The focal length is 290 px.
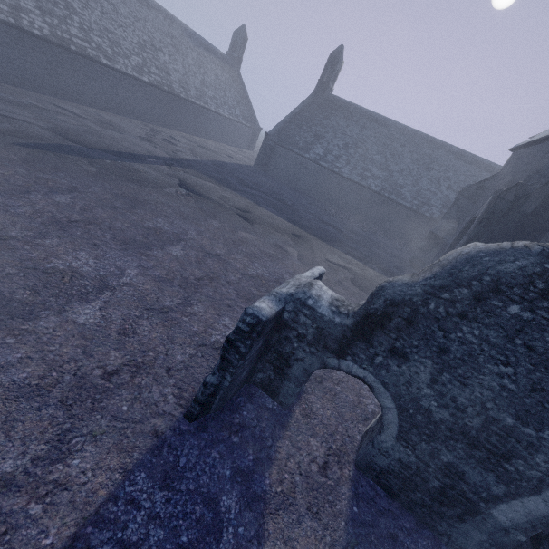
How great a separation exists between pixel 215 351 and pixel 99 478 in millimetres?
2479

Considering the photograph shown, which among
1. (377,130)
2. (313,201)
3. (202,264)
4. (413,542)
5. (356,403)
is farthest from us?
(377,130)

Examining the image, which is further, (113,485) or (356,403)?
(356,403)

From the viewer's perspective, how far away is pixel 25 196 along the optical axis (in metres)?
7.03

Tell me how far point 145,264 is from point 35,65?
1911 cm

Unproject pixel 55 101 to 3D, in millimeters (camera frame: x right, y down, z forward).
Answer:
(-13148, -10413, 17294)

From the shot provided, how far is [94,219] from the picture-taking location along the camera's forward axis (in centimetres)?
744

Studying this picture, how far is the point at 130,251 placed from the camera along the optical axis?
687cm

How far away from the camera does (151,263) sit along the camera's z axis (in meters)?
6.82

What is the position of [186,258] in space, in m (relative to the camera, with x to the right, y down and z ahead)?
(-2.36, -0.42, 7.68)

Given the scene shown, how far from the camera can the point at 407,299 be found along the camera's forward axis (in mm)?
3608

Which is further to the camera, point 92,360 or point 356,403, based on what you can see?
point 356,403

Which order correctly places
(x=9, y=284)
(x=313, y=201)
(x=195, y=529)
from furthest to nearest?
(x=313, y=201) → (x=9, y=284) → (x=195, y=529)

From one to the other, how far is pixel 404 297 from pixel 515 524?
3059mm

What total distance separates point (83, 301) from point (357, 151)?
27.2 meters

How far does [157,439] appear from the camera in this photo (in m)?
3.56

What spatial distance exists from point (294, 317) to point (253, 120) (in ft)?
137

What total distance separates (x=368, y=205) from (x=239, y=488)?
25309mm

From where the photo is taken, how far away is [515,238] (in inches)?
407

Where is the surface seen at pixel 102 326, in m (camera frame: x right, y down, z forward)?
(-2.80, 0.85, 4.67)

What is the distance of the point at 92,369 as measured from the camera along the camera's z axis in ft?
13.1

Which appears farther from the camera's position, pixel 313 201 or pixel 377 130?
pixel 377 130

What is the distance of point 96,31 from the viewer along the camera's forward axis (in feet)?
65.2
